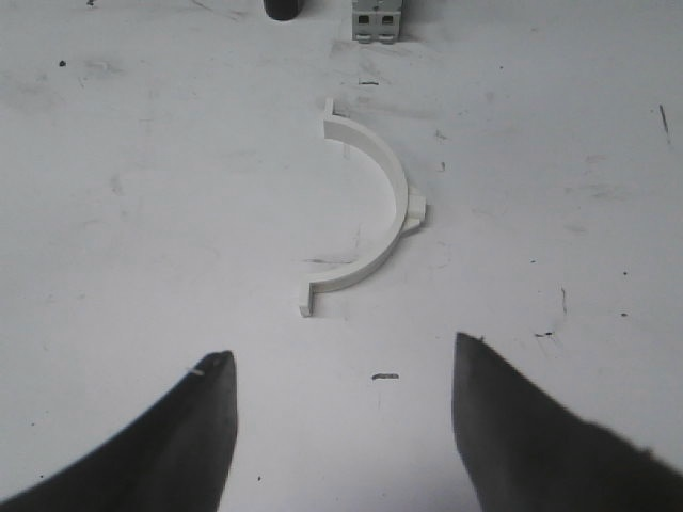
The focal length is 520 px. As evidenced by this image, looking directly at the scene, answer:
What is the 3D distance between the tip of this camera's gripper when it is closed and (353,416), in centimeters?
19.1

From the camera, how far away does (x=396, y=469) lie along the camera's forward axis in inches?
11.21

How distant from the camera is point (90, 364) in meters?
0.311

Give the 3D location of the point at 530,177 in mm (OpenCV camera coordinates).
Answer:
(131, -45, 358)

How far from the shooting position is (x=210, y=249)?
13.39 inches

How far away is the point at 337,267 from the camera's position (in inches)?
13.17

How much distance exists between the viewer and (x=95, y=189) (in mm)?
358

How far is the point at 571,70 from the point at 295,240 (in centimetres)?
24.4

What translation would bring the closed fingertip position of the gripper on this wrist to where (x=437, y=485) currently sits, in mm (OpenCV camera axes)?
(50, 97, 165)

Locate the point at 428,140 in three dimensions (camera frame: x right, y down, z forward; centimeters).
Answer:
(6.4, -7.3, 37.2)

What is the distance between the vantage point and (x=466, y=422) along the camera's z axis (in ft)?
0.353

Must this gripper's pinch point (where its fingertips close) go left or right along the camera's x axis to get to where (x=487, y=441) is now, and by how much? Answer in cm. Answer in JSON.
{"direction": "right", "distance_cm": 2.4}

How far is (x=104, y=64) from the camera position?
0.403 m

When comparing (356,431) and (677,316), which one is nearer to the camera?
(356,431)

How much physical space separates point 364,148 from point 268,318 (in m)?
0.136

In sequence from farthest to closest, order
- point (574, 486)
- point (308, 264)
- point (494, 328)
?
1. point (308, 264)
2. point (494, 328)
3. point (574, 486)

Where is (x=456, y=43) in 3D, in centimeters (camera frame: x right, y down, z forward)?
(9.1, -15.5, 40.8)

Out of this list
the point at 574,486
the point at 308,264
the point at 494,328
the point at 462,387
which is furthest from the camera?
the point at 308,264

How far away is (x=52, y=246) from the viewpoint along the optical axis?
0.341m

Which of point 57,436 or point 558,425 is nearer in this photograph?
point 558,425

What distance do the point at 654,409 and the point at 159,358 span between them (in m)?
0.283

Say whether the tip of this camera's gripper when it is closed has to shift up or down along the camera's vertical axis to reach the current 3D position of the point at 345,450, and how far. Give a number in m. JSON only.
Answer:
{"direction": "down", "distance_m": 0.081}

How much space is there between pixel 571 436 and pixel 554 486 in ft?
0.035

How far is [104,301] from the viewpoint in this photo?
12.84 inches

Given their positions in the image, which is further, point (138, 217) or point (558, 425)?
point (138, 217)

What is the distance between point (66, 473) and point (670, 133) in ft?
1.366

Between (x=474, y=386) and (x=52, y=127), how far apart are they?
14.85 inches
